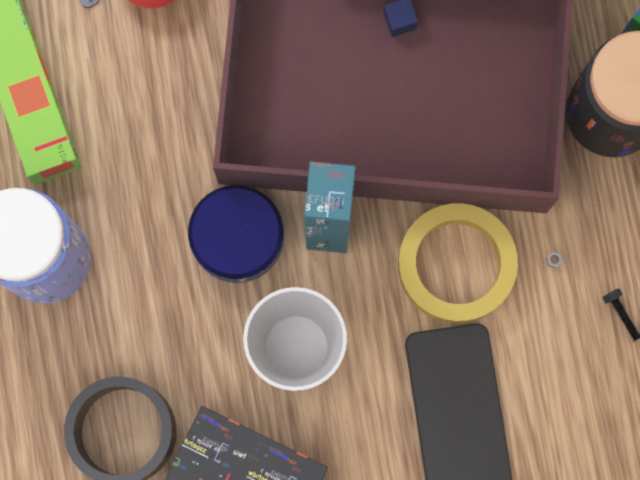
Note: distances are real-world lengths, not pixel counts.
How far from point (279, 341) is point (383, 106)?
0.236 meters

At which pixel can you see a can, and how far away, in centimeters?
[236, 233], 138.4 centimeters

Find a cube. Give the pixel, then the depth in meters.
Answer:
(400, 17), 1.422 meters

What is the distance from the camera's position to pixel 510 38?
56.84 inches

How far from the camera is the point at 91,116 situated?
1.436 metres

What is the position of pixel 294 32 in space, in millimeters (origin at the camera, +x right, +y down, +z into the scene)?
(-24, -192, 1445)

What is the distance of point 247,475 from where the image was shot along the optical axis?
131.4cm

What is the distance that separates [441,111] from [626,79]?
19.4 centimetres

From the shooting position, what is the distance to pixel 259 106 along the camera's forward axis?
1.434 meters

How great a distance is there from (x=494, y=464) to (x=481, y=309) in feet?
0.450

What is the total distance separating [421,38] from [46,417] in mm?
485

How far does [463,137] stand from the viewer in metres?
1.429

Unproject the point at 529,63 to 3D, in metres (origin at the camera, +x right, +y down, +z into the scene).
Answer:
(0.193, -0.163, 1.440)

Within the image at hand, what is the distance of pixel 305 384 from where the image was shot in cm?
132.2

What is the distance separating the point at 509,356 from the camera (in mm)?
1402

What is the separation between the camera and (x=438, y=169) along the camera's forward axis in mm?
1425
